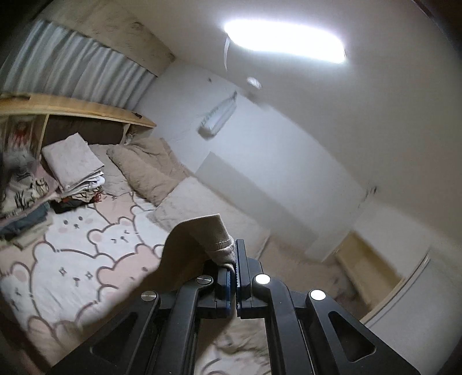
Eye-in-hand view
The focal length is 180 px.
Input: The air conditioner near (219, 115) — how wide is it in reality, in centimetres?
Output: 15
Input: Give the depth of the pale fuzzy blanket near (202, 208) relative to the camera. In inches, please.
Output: 41
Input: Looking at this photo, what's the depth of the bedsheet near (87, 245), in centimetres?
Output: 50
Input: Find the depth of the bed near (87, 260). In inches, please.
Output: 18
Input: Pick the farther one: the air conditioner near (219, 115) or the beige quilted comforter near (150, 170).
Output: air conditioner
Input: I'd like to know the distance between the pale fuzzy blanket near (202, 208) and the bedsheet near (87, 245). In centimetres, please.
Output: 69
